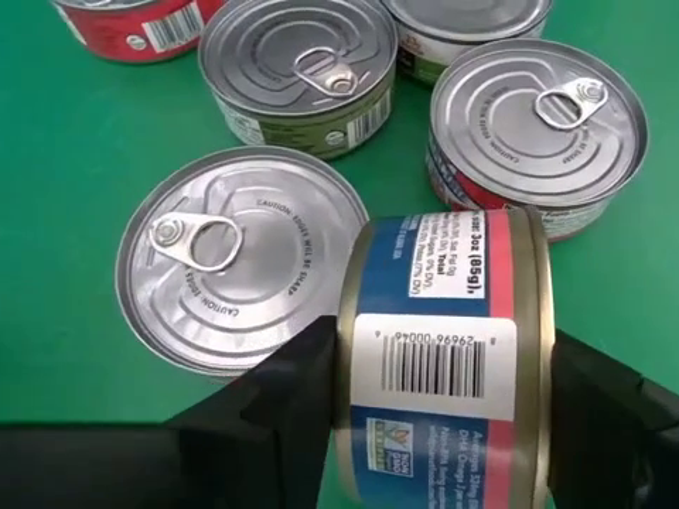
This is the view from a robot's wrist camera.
### Of the two, point (x=637, y=480) and point (x=464, y=85), which one is farther back?
Point (x=464, y=85) is more distant.

### How far would I have to move to get from point (x=464, y=85) to point (x=420, y=414) in a straight line (cm)?
~14.5 cm

### What's the depth of point (x=16, y=300) in this frame (cm)?
Close to 19.4 cm.

### Tell me whether point (x=534, y=461) is closer to the camera than point (x=323, y=246). Yes or no?
Yes

### Under 12 cm from the camera, point (x=620, y=327)? Yes or no?
No

### distance from camera to point (x=420, y=414) (cm)?
Estimated at 8.8 cm.

